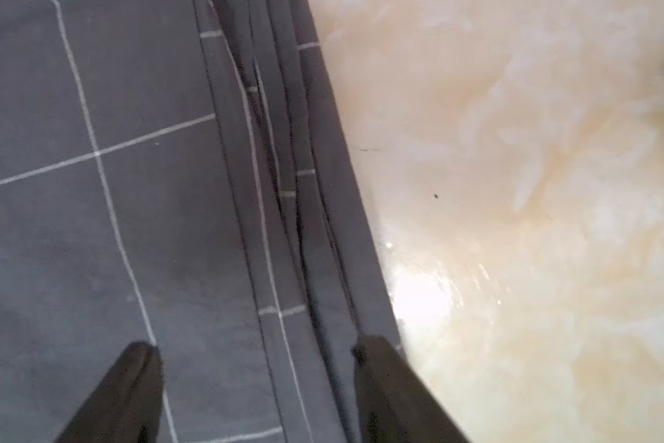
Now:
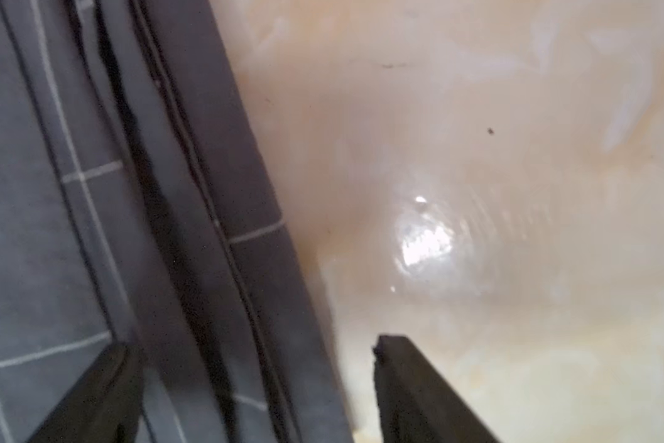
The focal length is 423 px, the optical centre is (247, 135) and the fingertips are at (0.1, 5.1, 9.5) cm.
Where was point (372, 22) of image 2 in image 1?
[353, 120]
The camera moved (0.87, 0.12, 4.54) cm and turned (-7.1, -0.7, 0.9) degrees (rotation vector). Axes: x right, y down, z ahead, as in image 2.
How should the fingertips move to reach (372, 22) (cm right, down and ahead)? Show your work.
In image 1: (353, 120)
Lens distortion: small, but non-square pixels can throw off triangulation
Depth ≈ 10.1 cm
Right of the camera ≈ 3.0 cm
Down from the camera ≈ -2.5 cm
Offset = (right, down, depth) − fingertips = (3.0, -2.5, 10.1) − (0.1, 5.1, 9.5) = (2.9, -7.6, 0.6) cm
Would the fingertips close on that exact spot? no
